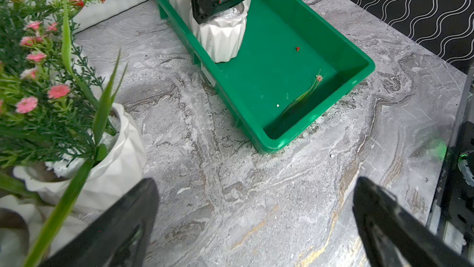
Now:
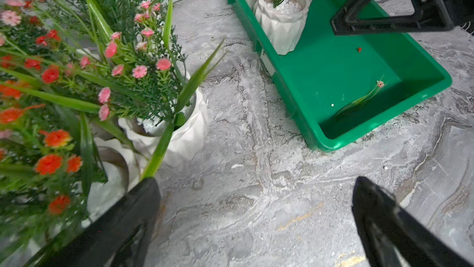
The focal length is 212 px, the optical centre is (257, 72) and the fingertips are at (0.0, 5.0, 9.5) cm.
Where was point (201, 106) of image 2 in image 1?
[128, 133]
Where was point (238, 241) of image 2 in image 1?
out of view
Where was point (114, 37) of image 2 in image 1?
out of view
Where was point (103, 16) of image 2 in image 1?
out of view
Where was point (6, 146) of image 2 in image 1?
out of view
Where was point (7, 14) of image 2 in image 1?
out of view
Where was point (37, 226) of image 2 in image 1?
out of view
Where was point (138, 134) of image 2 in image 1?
[43, 182]
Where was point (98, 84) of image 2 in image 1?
out of view
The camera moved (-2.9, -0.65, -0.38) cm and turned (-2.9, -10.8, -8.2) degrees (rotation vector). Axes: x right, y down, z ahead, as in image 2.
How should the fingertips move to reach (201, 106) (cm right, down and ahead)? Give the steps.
Same point in image 1: (128, 133)
Lens distortion: small
Corrected for the turn = (128, 133) rotated by (2.9, 10.8, 8.2) degrees = (173, 102)
Disparity in x = 173 - 201 = -28 px
Pixels from centre = 173 - 257 = -84 px
Depth = (focal length * move right - pixels from centre * move ahead) / disparity = (212 * (-2.9) - (-84) * (-0.38)) / (-28) = (-614.8 - 31.92) / (-28) = -646.72 / (-28) = 23.1 cm
Right of the camera: about -6.1 cm
Down from the camera: about 3.5 cm
Offset = (right, down, depth) - fingertips = (-6.1, 3.5, 23.1) - (0.0, 5.0, 9.5) = (-6.1, -1.5, 13.6) cm
Would closing now pinch that exact spot? no
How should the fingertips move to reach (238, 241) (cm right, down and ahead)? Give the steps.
Same point in image 1: out of view, so can't triangulate
Estimated depth: about 23.1 cm
Right of the camera: about -2.1 cm
Down from the camera: about 17.3 cm
Offset = (right, down, depth) - fingertips = (-2.1, 17.3, 23.1) - (0.0, 5.0, 9.5) = (-2.1, 12.3, 13.6) cm
Would closing now pinch that exact spot? no
